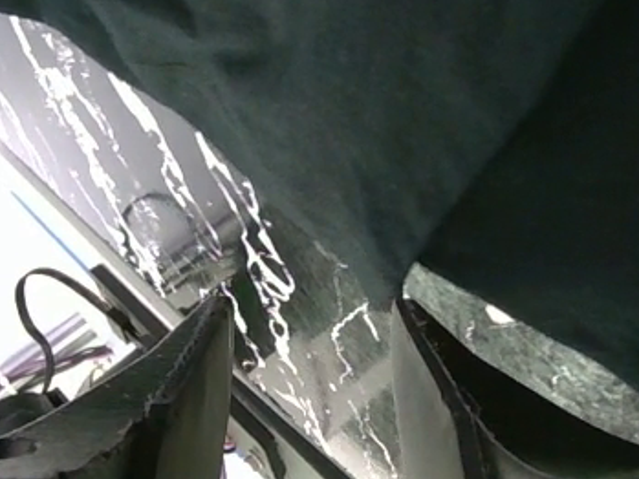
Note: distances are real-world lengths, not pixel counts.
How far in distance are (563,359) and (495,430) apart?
0.08m

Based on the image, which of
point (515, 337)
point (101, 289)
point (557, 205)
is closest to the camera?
point (557, 205)

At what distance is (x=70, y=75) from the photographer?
0.971 ft

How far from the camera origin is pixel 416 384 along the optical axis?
0.11 metres

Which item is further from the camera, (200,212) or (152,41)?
(200,212)

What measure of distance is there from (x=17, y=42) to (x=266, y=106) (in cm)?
22.9

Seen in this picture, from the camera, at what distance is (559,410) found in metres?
0.09

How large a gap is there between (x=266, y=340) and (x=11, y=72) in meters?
0.20

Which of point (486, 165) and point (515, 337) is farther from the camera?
point (515, 337)

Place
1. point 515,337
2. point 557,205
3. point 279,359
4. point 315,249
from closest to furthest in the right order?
point 557,205 → point 515,337 → point 315,249 → point 279,359

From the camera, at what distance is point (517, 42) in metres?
0.09

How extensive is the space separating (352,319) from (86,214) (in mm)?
282

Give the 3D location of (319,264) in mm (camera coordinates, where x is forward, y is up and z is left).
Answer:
(215, -7, 0)

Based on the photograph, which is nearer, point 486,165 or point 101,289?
point 486,165

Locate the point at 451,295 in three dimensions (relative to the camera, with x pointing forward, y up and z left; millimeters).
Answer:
(166, -13, -30)

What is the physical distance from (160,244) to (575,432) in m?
0.29

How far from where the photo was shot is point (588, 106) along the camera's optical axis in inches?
3.76

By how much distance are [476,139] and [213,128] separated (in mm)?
89

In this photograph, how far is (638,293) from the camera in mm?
111

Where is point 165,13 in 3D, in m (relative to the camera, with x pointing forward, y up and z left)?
(0.153, 0.049, 0.033)

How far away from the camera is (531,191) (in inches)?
4.43

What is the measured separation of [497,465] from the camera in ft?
0.22

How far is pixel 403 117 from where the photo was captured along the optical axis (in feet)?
0.38
